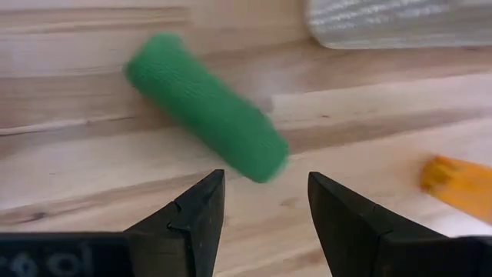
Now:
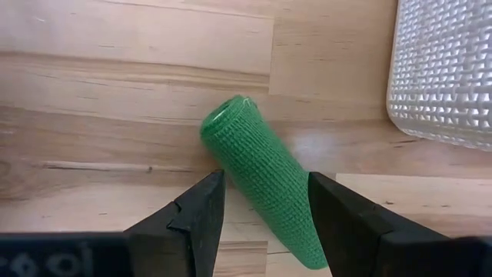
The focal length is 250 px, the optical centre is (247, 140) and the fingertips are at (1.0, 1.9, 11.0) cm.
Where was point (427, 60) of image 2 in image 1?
out of view
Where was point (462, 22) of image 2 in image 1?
out of view
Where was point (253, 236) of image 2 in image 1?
[204, 166]
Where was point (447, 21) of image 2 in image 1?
out of view
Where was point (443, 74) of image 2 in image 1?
out of view
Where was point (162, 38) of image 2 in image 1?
out of view
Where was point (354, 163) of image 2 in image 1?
[288, 85]
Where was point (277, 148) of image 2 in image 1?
[211, 83]
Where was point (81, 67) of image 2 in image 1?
out of view
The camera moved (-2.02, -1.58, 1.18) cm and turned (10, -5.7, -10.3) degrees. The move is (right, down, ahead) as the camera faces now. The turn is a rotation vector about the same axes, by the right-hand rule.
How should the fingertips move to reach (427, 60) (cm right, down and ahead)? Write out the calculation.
Match in image 1: out of view, so can't triangulate
Depth by eye ≈ 11.9 cm
Right of the camera ≈ 8.7 cm
Down from the camera ≈ -3.9 cm
From the fingertips = (right, down, depth) - fingertips = (8.7, -3.9, 11.9) - (1.0, 1.9, 11.0) = (7.7, -5.8, 0.9) cm
Between the fingers? no
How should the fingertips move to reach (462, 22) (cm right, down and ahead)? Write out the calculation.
Match in image 1: out of view, so can't triangulate
Depth by eye ≈ 10.3 cm
Right of the camera = (x - centre x) × depth / focal length = (462 - 247) × 10.3 / 250 = 8.9 cm
Down from the camera = (y - centre y) × depth / focal length = (22 - 140) × 10.3 / 250 = -4.9 cm
From the fingertips = (right, down, depth) - fingertips = (8.9, -4.9, 10.3) - (1.0, 1.9, 11.0) = (7.9, -6.8, -0.7) cm
Between the fingers? no
